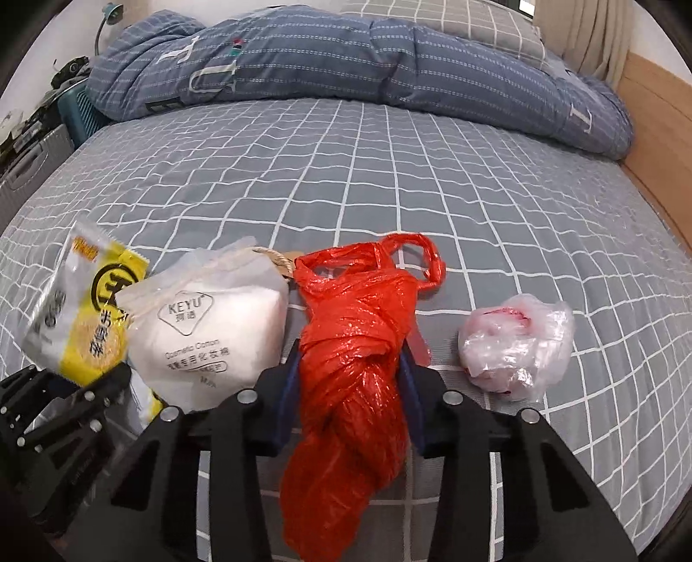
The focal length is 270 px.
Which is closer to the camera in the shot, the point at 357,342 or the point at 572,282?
the point at 357,342

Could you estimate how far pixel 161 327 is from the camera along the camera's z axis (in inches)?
4.09

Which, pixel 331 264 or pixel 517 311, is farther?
pixel 331 264

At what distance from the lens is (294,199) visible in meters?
0.234

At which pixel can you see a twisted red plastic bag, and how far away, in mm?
[359,359], 95 mm

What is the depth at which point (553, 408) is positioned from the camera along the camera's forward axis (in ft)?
0.407

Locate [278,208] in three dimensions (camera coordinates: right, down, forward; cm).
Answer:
(-6.5, -6.5, 22.3)

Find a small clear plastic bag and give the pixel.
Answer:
(514, 342)

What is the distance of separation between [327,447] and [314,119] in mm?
471

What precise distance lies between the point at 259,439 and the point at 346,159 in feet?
1.007

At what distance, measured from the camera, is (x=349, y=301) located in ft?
0.376

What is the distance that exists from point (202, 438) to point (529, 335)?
0.449 ft

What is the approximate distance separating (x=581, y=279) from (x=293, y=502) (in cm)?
29.8

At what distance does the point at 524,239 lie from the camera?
0.224 m

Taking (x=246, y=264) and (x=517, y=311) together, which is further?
(x=246, y=264)

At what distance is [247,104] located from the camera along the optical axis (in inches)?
18.79

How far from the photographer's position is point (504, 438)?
0.197ft

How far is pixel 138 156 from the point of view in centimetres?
32.6

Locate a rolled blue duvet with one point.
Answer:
[346,65]

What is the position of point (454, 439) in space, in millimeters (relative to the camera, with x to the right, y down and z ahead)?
(28, 43, 59)

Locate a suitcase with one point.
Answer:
[26,173]
